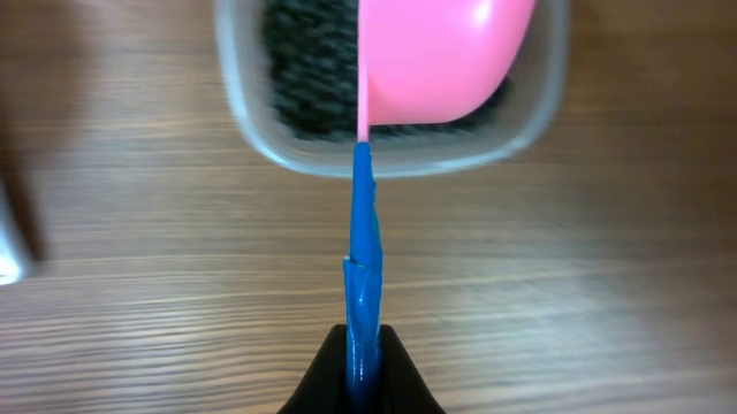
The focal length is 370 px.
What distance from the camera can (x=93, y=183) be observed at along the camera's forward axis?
0.824ft

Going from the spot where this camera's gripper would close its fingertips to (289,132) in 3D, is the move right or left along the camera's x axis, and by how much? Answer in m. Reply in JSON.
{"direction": "left", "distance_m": 0.041}

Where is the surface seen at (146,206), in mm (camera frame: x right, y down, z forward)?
(-151, 0, 258)

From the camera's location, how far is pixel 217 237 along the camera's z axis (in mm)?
267

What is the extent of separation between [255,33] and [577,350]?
342mm

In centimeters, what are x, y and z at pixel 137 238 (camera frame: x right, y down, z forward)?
(-16.1, 2.3, 26.3)

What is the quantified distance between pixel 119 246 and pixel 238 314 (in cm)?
9.8

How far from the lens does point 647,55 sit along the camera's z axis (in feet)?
0.84

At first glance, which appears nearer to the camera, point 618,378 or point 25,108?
point 25,108

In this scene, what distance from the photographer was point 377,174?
192 millimetres

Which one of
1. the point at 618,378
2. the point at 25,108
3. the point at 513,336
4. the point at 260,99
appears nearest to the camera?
the point at 260,99

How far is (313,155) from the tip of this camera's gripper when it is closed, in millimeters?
116

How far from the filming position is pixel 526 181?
273 millimetres

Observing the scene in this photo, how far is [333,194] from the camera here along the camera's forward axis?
26.5 centimetres

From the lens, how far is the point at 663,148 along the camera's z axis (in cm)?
27.4

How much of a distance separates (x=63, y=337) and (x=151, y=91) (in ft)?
0.65

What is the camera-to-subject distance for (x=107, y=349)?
0.932 feet

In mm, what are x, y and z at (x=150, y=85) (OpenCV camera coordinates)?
(-138, -78, 238)

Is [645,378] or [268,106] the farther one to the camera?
[645,378]

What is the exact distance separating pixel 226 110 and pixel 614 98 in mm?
269

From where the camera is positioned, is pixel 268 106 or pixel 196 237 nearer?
pixel 268 106

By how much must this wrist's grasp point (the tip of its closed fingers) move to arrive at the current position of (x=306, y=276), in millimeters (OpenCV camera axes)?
(-43, 18, 185)

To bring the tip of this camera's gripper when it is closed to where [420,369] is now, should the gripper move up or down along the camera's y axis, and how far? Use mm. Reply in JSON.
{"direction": "down", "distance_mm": 101}

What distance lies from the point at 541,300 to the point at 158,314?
0.30m

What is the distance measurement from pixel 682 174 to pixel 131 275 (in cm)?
41.8

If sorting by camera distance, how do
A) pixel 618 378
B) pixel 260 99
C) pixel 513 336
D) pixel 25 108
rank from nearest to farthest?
pixel 260 99, pixel 25 108, pixel 513 336, pixel 618 378

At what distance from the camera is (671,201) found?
0.938 feet
